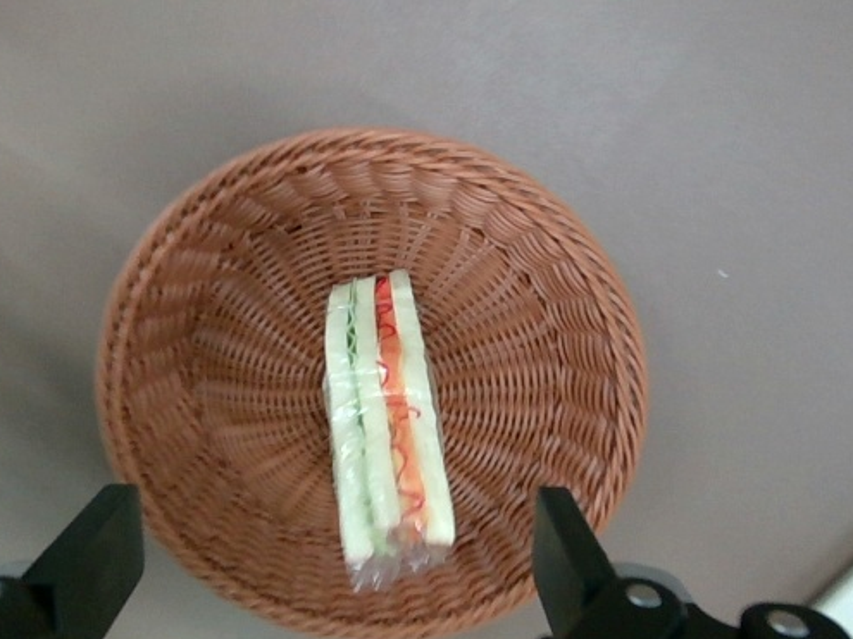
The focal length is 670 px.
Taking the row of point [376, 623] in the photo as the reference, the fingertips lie above it.
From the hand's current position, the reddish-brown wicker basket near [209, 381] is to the left.
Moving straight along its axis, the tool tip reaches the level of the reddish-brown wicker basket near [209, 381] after 23.6 centimetres.
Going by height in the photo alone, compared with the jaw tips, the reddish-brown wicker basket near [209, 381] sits higher.
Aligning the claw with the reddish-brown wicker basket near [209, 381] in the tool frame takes 9.7 centimetres left and 4.7 centimetres down.
